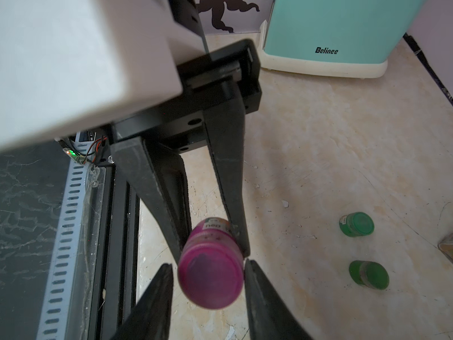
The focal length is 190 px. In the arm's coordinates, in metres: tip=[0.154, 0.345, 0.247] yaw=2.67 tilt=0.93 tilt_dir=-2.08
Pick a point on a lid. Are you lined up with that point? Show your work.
Lid: at (211, 279)
Where the gripper would land, going straight down: (208, 272)
Error right in the image ≈ 0.001 m
Error up in the image ≈ -0.003 m
Image right, in the arm's axes = (cos(yaw), sin(yaw)) = (cos(2.67), sin(2.67)) = (-0.891, 0.454)
Image up, in the arm's axes = (-sin(yaw), cos(yaw)) = (-0.454, -0.891)
Move = error right * image right + error up * image up = 0.001 * (-0.891, 0.454) + (-0.003) * (-0.454, -0.891) = (0.000, 0.003) m
Goal = tip + move = (0.154, 0.345) + (0.000, 0.003) = (0.154, 0.348) m
Length of the move = sqrt(0.000^2 + 0.003^2) = 0.003 m
Lined up (within 0.02 m)? 0.003 < 0.02, so yes
